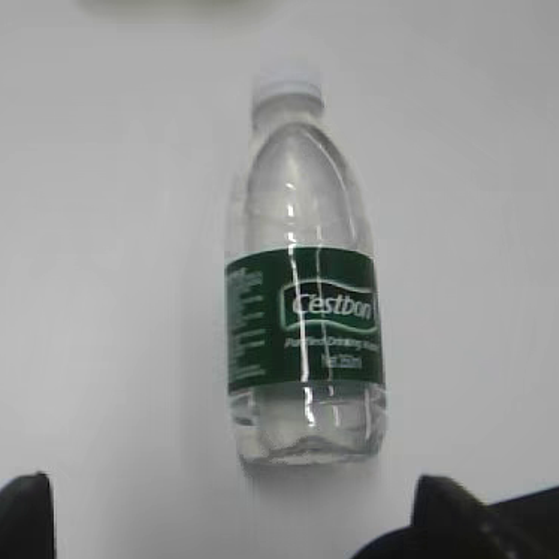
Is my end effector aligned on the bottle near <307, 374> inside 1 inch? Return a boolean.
false

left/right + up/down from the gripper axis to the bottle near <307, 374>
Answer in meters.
Right 0.031 meters / down 0.036 meters.

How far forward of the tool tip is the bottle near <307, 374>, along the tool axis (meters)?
Approximately 0.141 meters.

